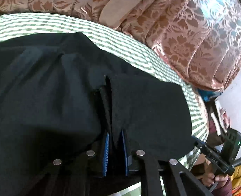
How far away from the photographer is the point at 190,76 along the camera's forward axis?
604 millimetres

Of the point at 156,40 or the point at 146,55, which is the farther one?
the point at 156,40

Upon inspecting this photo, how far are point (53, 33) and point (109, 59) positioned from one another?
11.3cm

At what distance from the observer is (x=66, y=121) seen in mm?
109

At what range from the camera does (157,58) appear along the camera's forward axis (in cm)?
49.5

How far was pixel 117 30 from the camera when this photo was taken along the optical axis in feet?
1.361

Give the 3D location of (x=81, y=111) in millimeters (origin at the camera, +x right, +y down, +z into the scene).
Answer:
(-47, 16, 126)

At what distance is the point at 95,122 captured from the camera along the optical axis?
12.9cm

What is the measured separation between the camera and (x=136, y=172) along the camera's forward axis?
0.060 m

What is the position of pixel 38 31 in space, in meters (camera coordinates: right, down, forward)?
(-0.186, -0.160, 0.158)

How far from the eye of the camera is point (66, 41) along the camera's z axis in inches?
5.69

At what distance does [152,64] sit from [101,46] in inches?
9.10

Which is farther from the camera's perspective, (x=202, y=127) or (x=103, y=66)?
(x=202, y=127)

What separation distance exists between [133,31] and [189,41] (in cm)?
28.9

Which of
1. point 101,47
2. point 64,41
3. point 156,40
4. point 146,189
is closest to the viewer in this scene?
point 146,189

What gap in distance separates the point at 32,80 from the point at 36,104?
3.2cm

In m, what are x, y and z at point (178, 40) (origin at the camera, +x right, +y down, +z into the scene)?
(0.299, -0.301, 0.432)

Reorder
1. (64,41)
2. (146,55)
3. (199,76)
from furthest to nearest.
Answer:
(199,76)
(146,55)
(64,41)

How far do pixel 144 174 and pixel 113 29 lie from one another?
47.4 cm

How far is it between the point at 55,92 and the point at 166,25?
0.519m

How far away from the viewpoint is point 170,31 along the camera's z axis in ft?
1.381

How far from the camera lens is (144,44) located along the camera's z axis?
51.3cm

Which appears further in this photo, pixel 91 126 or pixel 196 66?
pixel 196 66
